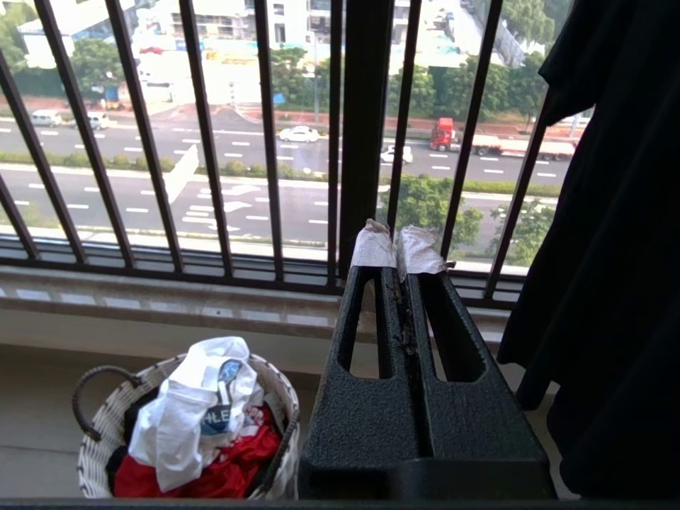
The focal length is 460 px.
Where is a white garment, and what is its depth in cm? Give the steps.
Location: (191, 420)
Edge pixels: (154, 466), (248, 349)
Apparent size = sqrt((248 - 154)^2 + (466 - 349)^2) = 150 px
Physical size ≈ 24.6 cm
Distance = focal length * physical size / apparent size = 460 * 24.6 / 150 = 75.4 cm
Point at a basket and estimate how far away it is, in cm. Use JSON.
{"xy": [103, 440], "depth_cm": 83.3}
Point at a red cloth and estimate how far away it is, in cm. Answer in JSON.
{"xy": [226, 479], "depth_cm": 72.9}
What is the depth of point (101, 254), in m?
1.17
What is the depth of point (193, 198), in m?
1.06
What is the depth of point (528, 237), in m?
1.04
